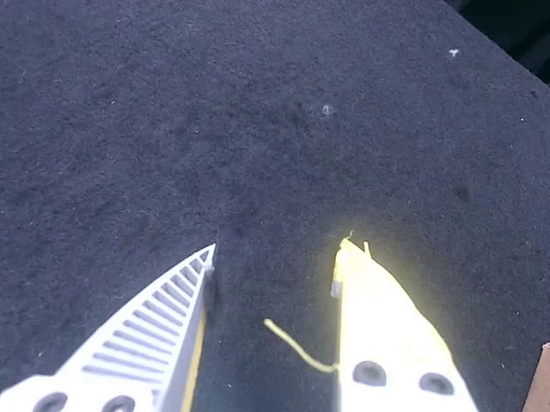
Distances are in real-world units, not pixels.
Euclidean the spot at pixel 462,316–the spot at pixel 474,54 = 23 centimeters
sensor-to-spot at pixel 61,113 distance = 19 centimeters
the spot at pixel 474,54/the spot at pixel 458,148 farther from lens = The spot at pixel 474,54
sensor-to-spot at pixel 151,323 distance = 10 centimeters
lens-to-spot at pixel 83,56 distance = 21 centimeters
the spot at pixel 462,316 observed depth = 21 centimeters
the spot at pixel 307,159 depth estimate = 22 centimeters
